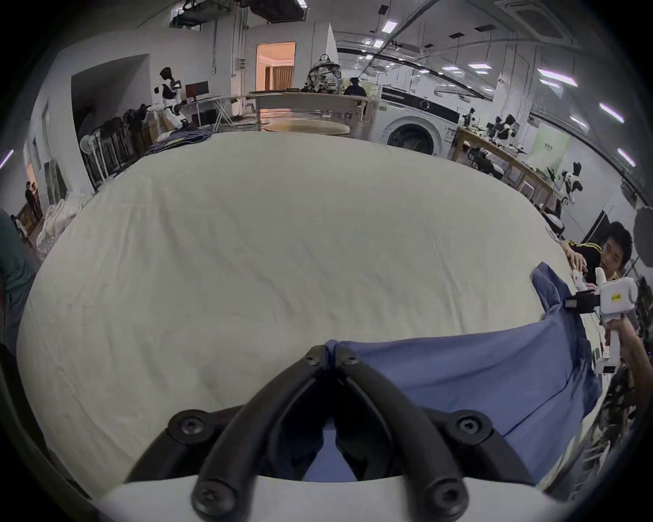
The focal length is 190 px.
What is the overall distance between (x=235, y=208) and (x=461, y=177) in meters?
0.753

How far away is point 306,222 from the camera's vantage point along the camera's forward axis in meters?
0.281

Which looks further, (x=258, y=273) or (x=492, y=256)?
(x=492, y=256)

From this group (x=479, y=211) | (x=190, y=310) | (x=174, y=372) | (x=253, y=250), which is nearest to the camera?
(x=174, y=372)

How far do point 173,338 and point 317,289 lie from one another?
165 millimetres

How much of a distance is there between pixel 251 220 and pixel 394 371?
0.852 ft

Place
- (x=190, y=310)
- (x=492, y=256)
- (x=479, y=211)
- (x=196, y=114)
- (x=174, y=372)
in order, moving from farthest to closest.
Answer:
(x=196, y=114) → (x=479, y=211) → (x=492, y=256) → (x=190, y=310) → (x=174, y=372)

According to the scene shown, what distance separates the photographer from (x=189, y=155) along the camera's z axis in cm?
44.2

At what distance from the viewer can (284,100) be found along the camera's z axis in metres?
0.976

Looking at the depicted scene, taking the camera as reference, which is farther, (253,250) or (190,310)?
(253,250)

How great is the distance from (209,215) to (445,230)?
415mm

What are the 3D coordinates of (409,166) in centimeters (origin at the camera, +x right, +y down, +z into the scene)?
(26.4, -30.7, 53.7)

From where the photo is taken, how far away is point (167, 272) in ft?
0.621

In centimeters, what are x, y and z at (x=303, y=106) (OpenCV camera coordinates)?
(-15.6, -105.6, 104.1)

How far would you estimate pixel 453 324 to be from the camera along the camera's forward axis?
19.8 centimetres

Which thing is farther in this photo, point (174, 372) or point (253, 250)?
point (253, 250)

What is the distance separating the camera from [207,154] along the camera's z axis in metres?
0.451

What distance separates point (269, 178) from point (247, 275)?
0.800ft

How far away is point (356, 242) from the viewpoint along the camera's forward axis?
0.266 m

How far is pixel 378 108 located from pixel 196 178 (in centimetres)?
114.0

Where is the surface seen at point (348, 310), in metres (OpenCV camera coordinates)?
(0.023, 0.051, 0.199)

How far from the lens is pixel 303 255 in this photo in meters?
0.239

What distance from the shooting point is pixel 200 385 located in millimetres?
125
